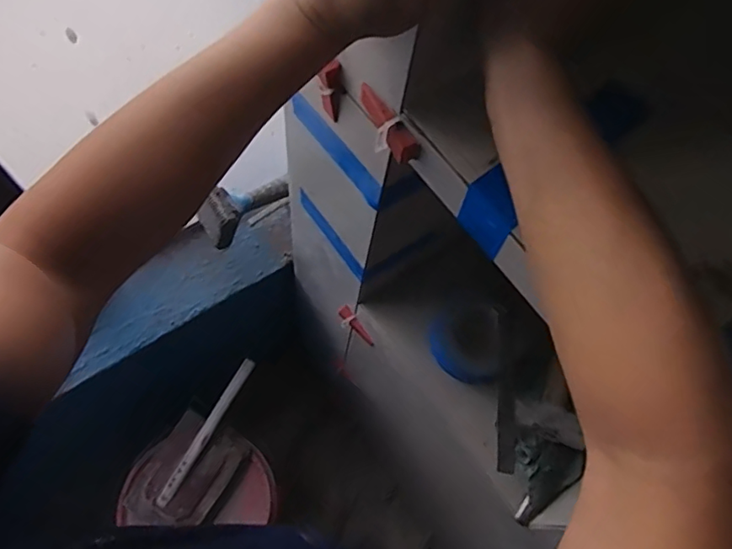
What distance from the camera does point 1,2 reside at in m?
0.519

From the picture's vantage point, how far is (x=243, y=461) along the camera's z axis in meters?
1.165

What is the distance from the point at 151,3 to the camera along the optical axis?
2.013ft

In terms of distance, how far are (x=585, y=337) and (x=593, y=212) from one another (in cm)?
6.2

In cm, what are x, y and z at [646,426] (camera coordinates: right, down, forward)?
(12.3, 6.7, 24.0)

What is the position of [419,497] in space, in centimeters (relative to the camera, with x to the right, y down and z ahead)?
(14.3, 59.0, 144.8)

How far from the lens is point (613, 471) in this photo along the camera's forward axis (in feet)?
0.805

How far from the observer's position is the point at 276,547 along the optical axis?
1.340 feet

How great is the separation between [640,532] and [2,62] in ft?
2.228

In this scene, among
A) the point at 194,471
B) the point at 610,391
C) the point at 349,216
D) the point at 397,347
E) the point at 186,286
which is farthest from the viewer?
the point at 194,471

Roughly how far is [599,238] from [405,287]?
51.7 cm

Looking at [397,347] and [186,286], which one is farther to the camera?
[186,286]

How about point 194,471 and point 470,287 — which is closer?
point 470,287

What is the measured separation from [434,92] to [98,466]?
98.0 centimetres

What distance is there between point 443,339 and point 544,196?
0.497 metres

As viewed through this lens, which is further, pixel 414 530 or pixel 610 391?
pixel 414 530

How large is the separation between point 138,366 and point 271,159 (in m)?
0.445

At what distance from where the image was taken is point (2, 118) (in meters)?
0.614

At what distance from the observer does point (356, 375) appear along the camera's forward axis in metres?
1.092

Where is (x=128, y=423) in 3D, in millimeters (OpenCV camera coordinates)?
(-453, 283, 1044)

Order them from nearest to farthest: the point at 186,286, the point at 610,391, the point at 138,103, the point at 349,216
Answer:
the point at 610,391, the point at 138,103, the point at 349,216, the point at 186,286

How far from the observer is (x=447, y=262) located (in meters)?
0.743

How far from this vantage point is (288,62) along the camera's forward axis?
1.135ft
